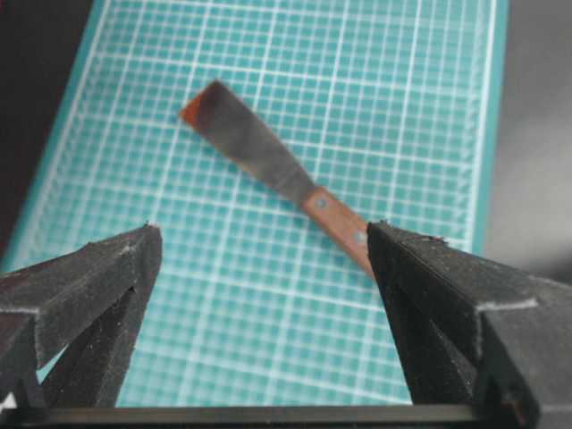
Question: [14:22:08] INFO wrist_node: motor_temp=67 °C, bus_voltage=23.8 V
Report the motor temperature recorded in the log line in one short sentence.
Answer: The motor temperature was 67 °C.

Question: In terms of depth, which comes first from the camera: pixel (88, 172) or pixel (59, 387)?
Answer: pixel (59, 387)

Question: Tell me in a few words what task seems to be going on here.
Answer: Picking up a flat-bladed tool

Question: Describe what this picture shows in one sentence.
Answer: A spatula-like tool with a metal blade and a wooden handle lies on a teal surface with a white grid, seen between two dark gripper fingers.

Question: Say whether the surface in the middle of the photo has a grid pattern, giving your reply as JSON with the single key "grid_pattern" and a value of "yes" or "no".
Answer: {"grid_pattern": "yes"}

